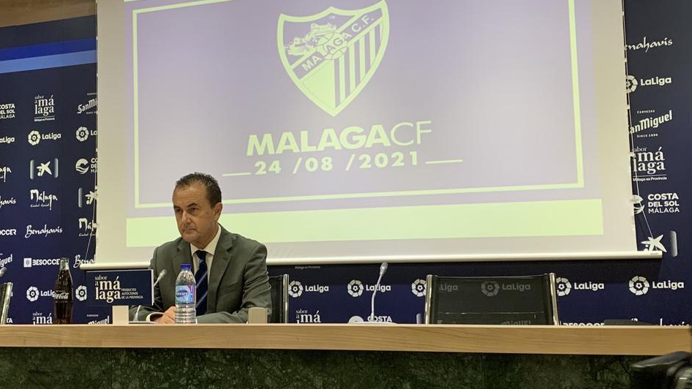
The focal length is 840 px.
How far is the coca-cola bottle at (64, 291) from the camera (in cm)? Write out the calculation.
Edge pixels: (63, 258), (63, 324)
Real size: about 26.7 cm
Size in pixels = 324 - 258 = 66 px
Distance = focal length * real size / size in pixels = 840 * 26.7 / 66 = 339.8 cm
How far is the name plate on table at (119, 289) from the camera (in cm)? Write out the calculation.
Edge pixels: (86, 289), (152, 286)
Real size: about 23.4 cm
Size in pixels = sqrt((152 - 86)^2 + (289 - 286)^2) = 66 px
Distance = focal length * real size / size in pixels = 840 * 23.4 / 66 = 297.8 cm
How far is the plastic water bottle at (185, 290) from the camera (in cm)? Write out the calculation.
Edge pixels: (185, 263), (185, 324)
Real size: about 21.0 cm
Size in pixels = 324 - 263 = 61 px
Distance = focal length * real size / size in pixels = 840 * 21.0 / 61 = 289.2 cm
